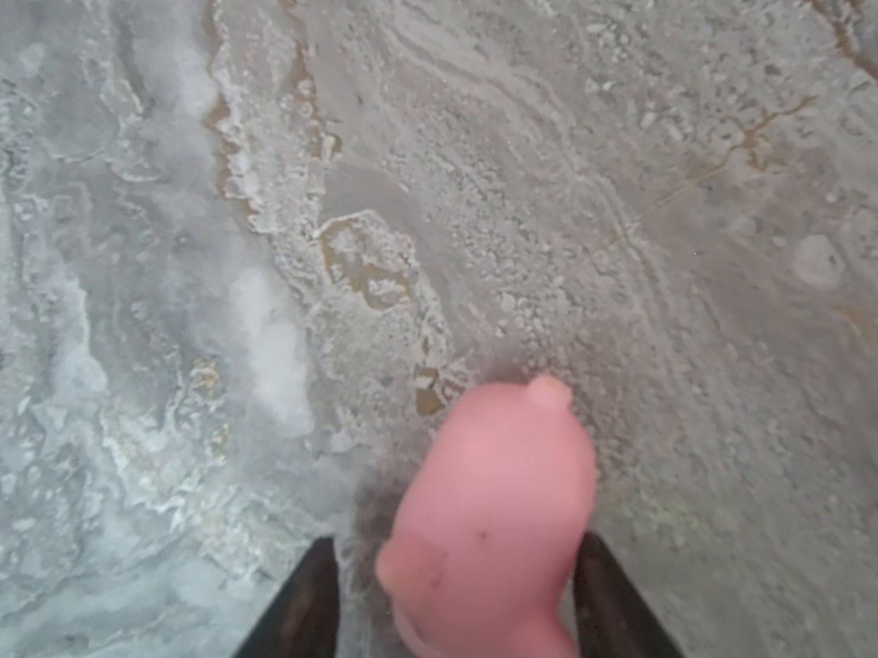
For a straight-on approach to the toy pig at 477,556, shift the end effector 0.4 centimeters to the right and 1.3 centimeters up.
As far as I can tell, the toy pig at 477,556 is 8.3 centimeters from the camera.
